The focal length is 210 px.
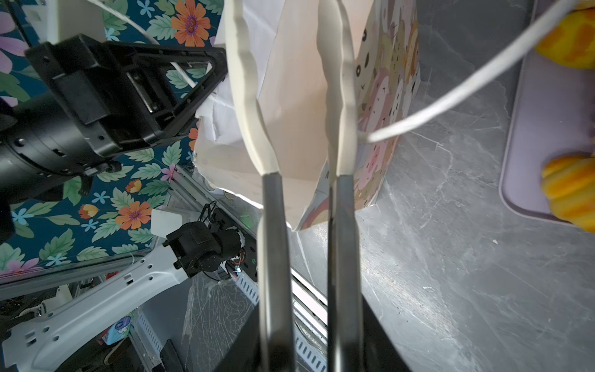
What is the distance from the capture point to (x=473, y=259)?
30.2 centimetres

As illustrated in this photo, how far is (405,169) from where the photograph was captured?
1.141 ft

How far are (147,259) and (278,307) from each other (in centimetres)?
39.6

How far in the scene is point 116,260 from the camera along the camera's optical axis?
0.608 metres

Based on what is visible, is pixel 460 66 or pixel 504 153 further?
pixel 460 66

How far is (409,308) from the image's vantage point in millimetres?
337

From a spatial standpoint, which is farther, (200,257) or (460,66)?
(200,257)

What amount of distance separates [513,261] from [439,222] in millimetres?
96

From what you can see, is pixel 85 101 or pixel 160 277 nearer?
pixel 85 101

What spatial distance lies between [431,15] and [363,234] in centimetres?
36.0

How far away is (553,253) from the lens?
265mm

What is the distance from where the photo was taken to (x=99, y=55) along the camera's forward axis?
5.15 inches

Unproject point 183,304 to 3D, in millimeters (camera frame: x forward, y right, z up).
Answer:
(584, -360, -328)

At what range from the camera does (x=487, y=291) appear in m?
0.293

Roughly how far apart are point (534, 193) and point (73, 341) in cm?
63.1

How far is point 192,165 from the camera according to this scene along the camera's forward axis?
64.8 cm

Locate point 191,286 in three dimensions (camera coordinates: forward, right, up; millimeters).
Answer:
(571, -330, -277)

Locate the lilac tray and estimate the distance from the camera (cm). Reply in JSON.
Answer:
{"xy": [527, 129], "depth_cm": 27.9}
